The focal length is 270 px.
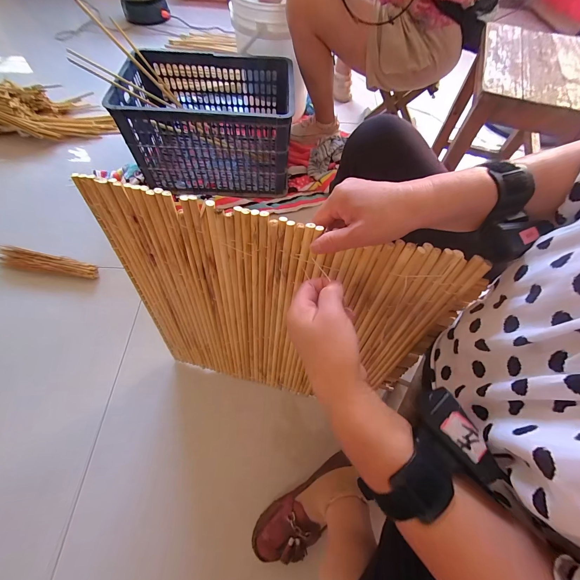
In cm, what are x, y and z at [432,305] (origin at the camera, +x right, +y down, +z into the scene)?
(17.1, 1.8, 32.6)

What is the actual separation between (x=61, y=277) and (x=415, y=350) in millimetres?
909

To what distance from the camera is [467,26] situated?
75.6 centimetres

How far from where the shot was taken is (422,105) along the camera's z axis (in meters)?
1.038

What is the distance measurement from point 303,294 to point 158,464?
592mm

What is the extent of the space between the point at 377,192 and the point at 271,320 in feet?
0.823

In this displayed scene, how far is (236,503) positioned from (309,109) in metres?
1.395

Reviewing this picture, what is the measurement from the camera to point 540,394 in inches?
7.59

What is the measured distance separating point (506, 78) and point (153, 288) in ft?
2.530

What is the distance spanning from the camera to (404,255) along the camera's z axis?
0.924 feet

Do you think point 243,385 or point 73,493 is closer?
point 73,493

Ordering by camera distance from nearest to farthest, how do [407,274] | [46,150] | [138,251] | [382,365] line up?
[407,274]
[138,251]
[382,365]
[46,150]

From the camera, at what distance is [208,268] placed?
0.369 metres

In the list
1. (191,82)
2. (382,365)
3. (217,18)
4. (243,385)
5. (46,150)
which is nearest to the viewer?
(382,365)

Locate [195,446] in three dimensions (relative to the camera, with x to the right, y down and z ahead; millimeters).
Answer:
(-224, 372, 645)

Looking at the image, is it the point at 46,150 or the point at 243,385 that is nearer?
the point at 243,385

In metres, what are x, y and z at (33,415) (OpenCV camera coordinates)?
(-0.622, 0.304, 0.659)

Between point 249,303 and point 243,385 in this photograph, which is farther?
point 243,385

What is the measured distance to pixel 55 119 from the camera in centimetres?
103.0

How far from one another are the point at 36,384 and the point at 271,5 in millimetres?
1244

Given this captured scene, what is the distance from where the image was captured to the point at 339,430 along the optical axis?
220mm

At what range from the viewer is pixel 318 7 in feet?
2.295

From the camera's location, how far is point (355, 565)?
314mm
